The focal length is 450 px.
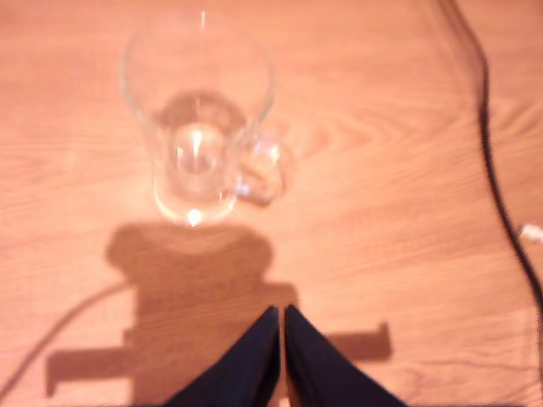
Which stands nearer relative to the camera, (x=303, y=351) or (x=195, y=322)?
(x=303, y=351)

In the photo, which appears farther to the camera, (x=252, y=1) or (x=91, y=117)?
(x=252, y=1)

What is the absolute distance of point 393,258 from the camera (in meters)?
0.29

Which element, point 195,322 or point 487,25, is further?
point 487,25

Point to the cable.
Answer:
(501, 207)

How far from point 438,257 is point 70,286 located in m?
0.23

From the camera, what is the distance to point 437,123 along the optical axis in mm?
340

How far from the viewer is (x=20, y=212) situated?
267 mm

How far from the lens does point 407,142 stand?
33.0 centimetres

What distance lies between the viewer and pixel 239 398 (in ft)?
0.27

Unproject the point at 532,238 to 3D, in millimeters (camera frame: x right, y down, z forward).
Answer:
(182, 25, 314)

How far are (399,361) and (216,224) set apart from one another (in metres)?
0.14

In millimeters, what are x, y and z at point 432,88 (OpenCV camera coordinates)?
(124, -89, 352)

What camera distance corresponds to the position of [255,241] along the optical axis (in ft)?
0.93

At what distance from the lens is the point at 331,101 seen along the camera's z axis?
334 millimetres

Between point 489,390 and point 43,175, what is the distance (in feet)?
1.00

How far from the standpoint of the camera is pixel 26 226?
0.26m

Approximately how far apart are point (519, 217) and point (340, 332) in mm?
159
